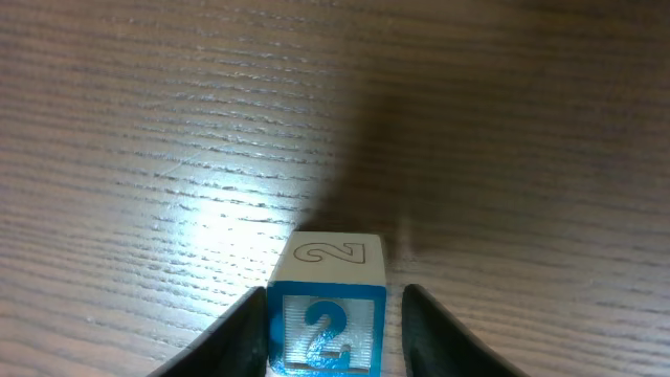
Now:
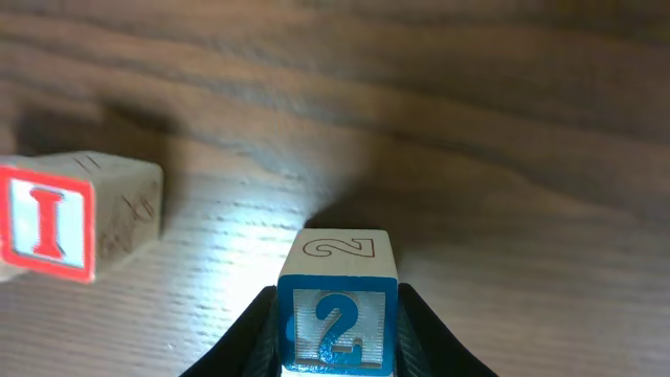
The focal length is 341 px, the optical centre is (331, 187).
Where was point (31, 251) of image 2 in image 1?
out of view
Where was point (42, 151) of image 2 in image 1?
out of view
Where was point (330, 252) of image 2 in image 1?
moved
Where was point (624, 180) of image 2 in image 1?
out of view
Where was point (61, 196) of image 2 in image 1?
out of view
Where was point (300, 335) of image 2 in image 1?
moved
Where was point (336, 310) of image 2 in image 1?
moved
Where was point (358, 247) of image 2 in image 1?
moved
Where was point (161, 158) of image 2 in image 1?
out of view
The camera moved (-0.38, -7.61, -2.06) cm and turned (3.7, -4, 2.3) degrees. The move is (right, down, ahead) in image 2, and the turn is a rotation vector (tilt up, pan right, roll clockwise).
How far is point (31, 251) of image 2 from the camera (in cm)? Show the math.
In image 1: out of view, so can't triangulate
Depth by eye ≈ 9.4 cm
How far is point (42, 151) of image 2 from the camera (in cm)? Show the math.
In image 1: out of view, so can't triangulate
Depth by eye ≈ 12.1 cm
